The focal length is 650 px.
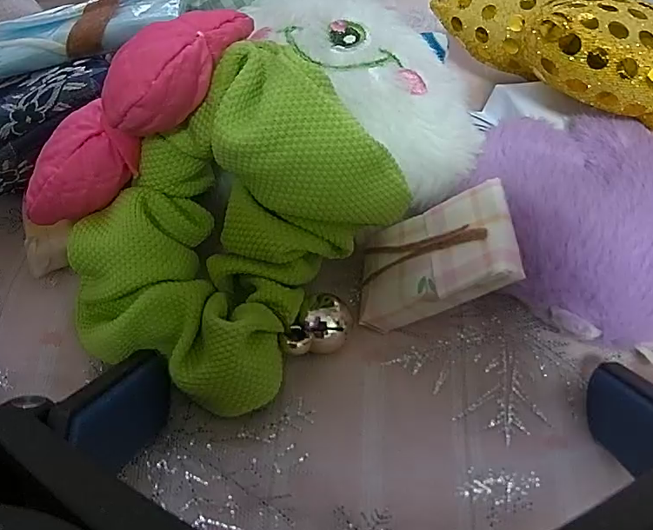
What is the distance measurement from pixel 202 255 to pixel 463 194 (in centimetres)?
6.5

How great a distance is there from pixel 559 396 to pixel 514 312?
0.028 m

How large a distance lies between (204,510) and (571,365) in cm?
9.7

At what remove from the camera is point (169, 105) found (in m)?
0.137

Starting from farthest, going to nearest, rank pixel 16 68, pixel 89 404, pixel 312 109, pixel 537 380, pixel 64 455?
pixel 16 68
pixel 537 380
pixel 312 109
pixel 89 404
pixel 64 455

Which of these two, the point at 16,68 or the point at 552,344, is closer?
the point at 552,344

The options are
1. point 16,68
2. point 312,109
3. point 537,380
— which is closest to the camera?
point 312,109

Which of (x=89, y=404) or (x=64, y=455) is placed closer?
(x=64, y=455)

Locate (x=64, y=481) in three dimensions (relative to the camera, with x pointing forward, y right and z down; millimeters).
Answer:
(77, -34, 29)

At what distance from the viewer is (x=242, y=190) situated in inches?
5.92

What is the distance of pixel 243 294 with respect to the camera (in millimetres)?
154

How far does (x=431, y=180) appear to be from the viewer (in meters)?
0.163

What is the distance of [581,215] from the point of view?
0.492ft

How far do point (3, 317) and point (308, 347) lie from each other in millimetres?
92

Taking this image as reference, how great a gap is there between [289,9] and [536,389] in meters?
0.129

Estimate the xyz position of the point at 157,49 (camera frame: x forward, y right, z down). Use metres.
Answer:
(0.134, -0.038, -0.047)

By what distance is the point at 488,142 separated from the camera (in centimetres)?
17.1

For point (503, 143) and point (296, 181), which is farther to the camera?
point (503, 143)

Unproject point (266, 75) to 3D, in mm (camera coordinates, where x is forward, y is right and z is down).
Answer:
(134, -13, -40)

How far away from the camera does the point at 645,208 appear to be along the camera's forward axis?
0.151 metres

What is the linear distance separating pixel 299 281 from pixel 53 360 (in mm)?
71

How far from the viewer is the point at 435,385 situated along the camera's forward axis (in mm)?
155

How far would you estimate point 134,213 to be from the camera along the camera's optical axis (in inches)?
5.86
